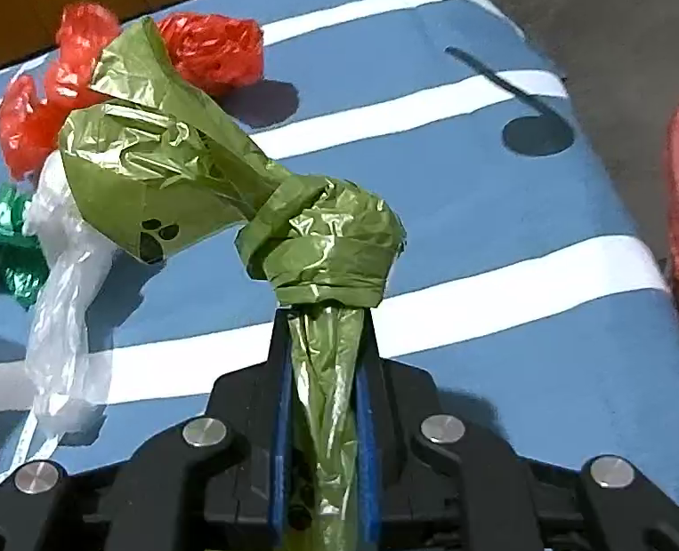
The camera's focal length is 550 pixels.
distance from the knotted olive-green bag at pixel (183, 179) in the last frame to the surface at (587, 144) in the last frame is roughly 8.5 inches
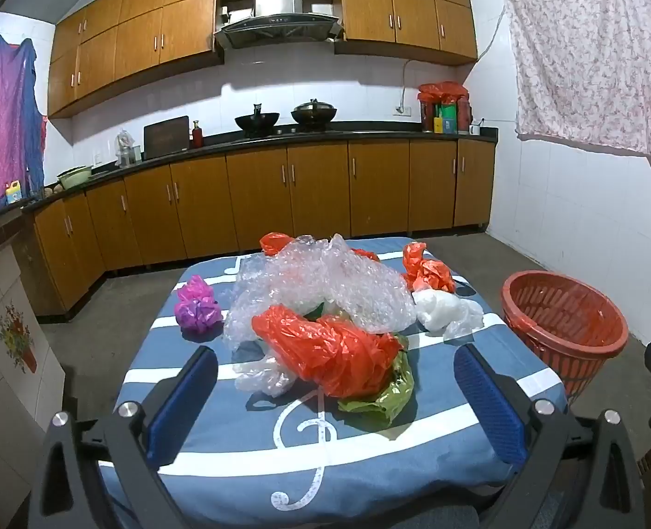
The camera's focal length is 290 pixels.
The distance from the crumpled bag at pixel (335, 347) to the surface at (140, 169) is 74.3 inches.
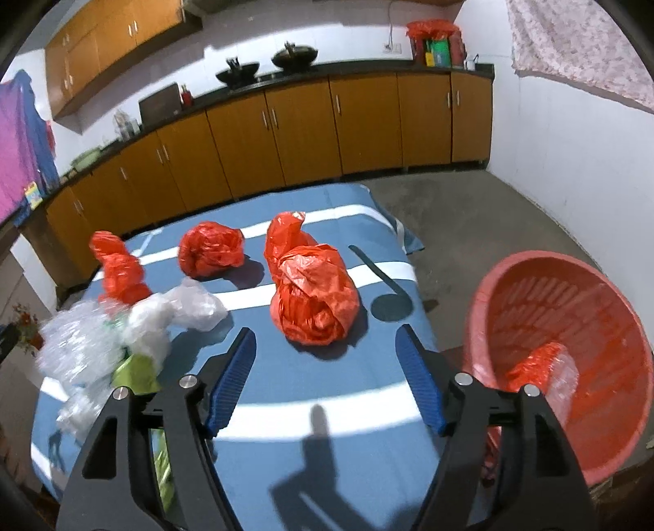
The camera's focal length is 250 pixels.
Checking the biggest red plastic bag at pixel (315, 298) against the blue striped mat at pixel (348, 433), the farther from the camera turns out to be the biggest red plastic bag.
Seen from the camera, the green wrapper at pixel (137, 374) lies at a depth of 4.9 inches.
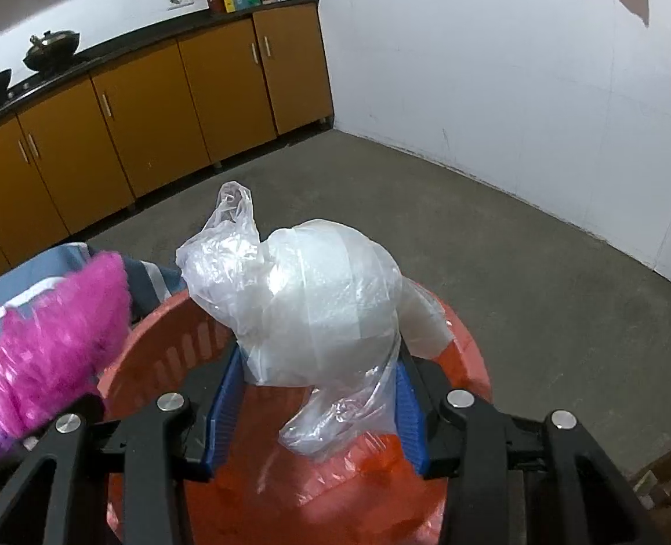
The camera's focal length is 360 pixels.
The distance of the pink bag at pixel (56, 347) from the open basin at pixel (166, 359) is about 6.8 inches.
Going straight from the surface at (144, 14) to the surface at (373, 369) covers 88.0 inches.
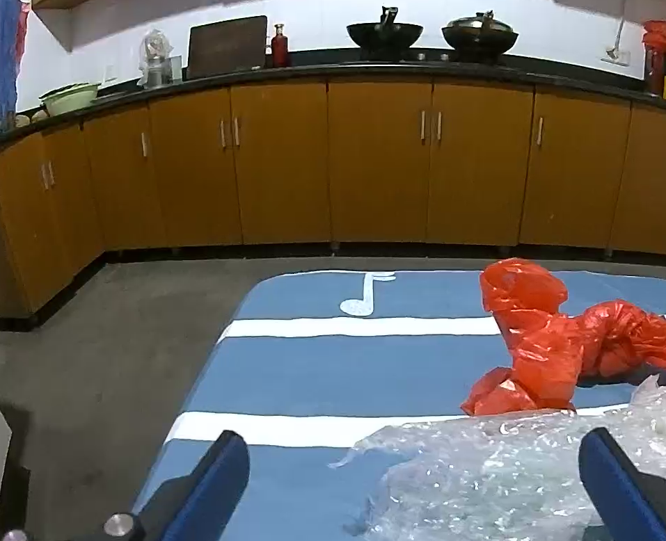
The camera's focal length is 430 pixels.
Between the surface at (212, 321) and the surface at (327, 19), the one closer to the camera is the surface at (212, 321).
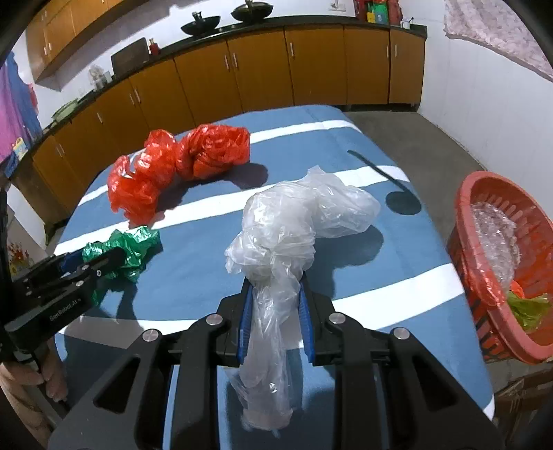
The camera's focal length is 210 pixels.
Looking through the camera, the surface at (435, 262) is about 5.2 inches away.
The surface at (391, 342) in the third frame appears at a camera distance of 7.4 inches.
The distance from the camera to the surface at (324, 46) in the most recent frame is 41.3 inches.
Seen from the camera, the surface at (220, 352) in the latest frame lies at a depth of 2.5 inches.
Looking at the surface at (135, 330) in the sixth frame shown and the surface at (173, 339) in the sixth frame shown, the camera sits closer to the surface at (173, 339) in the sixth frame shown.
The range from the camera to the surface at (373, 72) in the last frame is 46.7 inches.
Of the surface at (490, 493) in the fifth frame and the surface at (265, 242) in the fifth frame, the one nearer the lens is the surface at (490, 493) in the fifth frame.
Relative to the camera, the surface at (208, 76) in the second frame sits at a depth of 69.9 inches.
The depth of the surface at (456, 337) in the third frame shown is 27.5 inches.
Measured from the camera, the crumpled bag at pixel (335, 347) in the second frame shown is 9.7 inches away.
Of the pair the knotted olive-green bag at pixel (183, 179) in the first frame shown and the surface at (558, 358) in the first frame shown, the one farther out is the surface at (558, 358) in the first frame shown.
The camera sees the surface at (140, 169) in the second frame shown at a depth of 59.1 inches.
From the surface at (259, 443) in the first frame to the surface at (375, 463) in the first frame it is 0.7 inches.
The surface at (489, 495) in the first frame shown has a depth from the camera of 2.6 inches.
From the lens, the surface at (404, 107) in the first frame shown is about 11.6 inches away.
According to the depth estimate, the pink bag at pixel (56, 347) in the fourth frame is 4.8 inches from the camera.
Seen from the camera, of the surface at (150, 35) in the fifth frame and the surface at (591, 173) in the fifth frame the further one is the surface at (150, 35) in the fifth frame.
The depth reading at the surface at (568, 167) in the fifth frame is 57.2 inches.
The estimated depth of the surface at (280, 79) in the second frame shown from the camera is 74.1 inches.
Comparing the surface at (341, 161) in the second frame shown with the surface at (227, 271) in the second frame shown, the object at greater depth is the surface at (341, 161) in the second frame shown.
